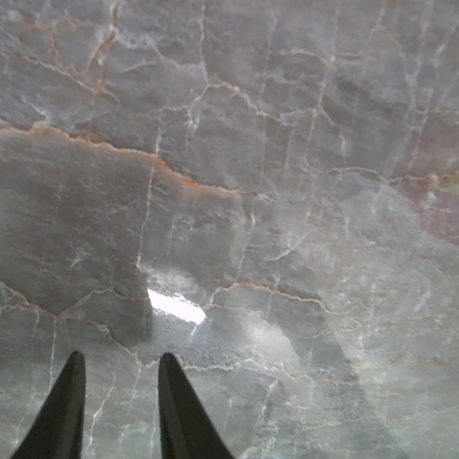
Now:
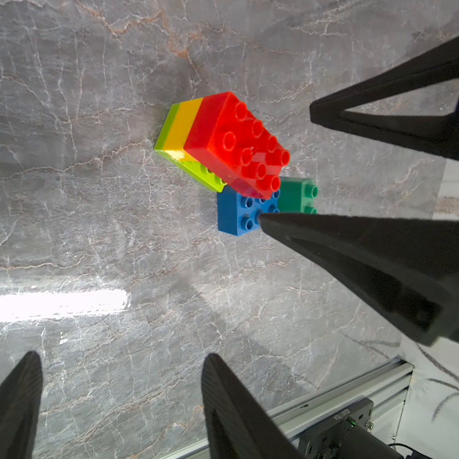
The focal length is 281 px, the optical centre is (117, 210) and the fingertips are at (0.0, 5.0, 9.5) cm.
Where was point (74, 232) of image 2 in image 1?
[362, 270]
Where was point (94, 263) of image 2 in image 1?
[364, 319]
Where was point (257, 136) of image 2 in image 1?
out of view
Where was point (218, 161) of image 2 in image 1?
out of view
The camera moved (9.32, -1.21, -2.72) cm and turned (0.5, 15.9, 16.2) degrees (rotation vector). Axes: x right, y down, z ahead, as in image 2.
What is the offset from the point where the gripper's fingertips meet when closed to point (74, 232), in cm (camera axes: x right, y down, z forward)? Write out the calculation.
In image 1: (362, 270)
Lens distortion: small
Without the rotation = (362, 270) rotated by (-0.5, -15.9, -16.2) degrees = (256, 213)
Shift in x = 256 - 74 = 182 px
Pixels from centre = 256 - 117 = 139 px
Depth = (focal length * move right - pixels from centre * move ahead) / shift = (281 * 9.32 - 139 * (-2.72)) / 182 = (2618.92 - (-378.08)) / 182 = 2997 / 182 = 16.5 cm
Right of the camera = (x - centre x) * depth / focal length = (74 - 117) * 16.5 / 281 = -2.5 cm
Down from the camera = (y - centre y) * depth / focal length = (232 - 210) * 16.5 / 281 = 1.3 cm
From the fingertips = (right, down, depth) - fingertips = (-2.5, 1.3, 16.5) - (0.0, 5.0, 9.5) = (-2.5, -3.7, 7.0) cm
Would the fingertips close on that exact spot? no
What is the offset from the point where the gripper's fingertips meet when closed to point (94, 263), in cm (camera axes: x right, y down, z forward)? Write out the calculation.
In image 1: (364, 319)
Lens distortion: small
Without the rotation = (364, 319) rotated by (-0.5, -15.9, -16.2) degrees = (267, 251)
Shift in x = 267 - 94 = 173 px
Pixels from centre = 267 - 117 = 150 px
Depth = (focal length * move right - pixels from centre * move ahead) / shift = (281 * 9.32 - 150 * (-2.72)) / 173 = (2618.92 - (-408)) / 173 = 3026.92 / 173 = 17.5 cm
Right of the camera: about -1.4 cm
Down from the camera: about 3.1 cm
From the fingertips = (right, down, depth) - fingertips = (-1.4, 3.1, 17.5) - (0.0, 5.0, 9.5) = (-1.4, -1.9, 8.0) cm
Would the fingertips close on that exact spot? no
